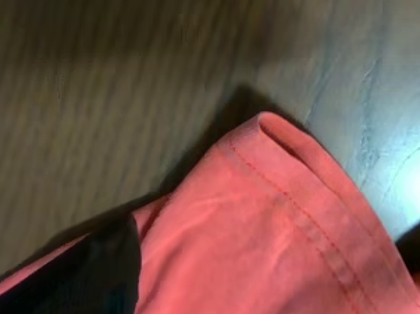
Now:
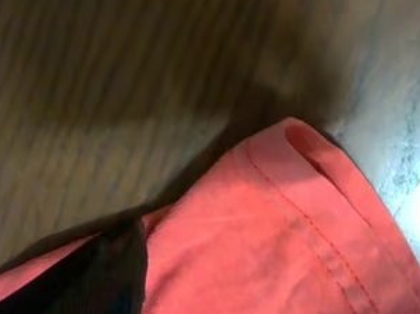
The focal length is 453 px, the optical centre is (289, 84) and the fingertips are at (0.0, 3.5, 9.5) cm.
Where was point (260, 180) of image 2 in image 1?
[243, 166]
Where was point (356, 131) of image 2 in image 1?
[322, 118]
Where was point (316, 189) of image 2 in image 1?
[291, 170]
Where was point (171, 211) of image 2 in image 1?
[170, 199]
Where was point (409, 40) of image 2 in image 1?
[359, 40]
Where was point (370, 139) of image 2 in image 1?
[334, 124]
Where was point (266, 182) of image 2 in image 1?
[248, 167]
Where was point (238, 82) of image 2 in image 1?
[219, 84]
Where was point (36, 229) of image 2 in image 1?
[57, 223]
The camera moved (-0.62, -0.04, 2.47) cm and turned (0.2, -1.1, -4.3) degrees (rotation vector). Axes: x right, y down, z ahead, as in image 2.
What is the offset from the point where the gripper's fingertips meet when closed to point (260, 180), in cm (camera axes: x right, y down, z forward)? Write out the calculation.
In image 1: (243, 166)
Lens distortion: small
Without the rotation = (243, 166) rotated by (-0.2, 1.1, 4.3) degrees = (246, 164)
Disparity in y = 164 - 180 = -16 px
Pixels from centre = 164 - 84 = 80 px
Depth = (focal length * move down - pixels from centre * move ahead) / disparity = (453 * (-0.04) - 80 * 2.47) / (-16) = (-18.12 - 197.6) / (-16) = -215.72 / (-16) = 13.5 cm
Right of the camera = (x - centre x) * depth / focal length = (260 - 289) * 13.5 / 453 = -0.9 cm
Down from the camera = (y - centre y) * depth / focal length = (180 - 84) * 13.5 / 453 = 2.9 cm
From the fingertips = (right, down, depth) - fingertips = (-0.9, 2.9, 13.5) - (0.0, 3.5, 9.5) = (-0.9, -0.6, 4.0) cm
Between the fingers? no
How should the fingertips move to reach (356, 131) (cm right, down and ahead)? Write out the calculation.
In image 1: (322, 118)
Lens distortion: small
Without the rotation = (322, 118) rotated by (-0.2, 1.1, 4.3) degrees = (328, 122)
Disparity in x = 328 - 356 = -28 px
Pixels from centre = 328 - 289 = 39 px
Depth = (focal length * move right - pixels from centre * move ahead) / disparity = (453 * (-0.62) - 39 * 2.47) / (-28) = (-280.86 - 96.33) / (-28) = -377.19 / (-28) = 13.5 cm
Right of the camera = (x - centre x) * depth / focal length = (356 - 289) * 13.5 / 453 = 2.0 cm
Down from the camera = (y - centre y) * depth / focal length = (131 - 84) * 13.5 / 453 = 1.4 cm
From the fingertips = (right, down, depth) - fingertips = (2.0, 1.4, 13.5) - (0.0, 3.5, 9.5) = (2.0, -2.1, 4.0) cm
Between the fingers? no
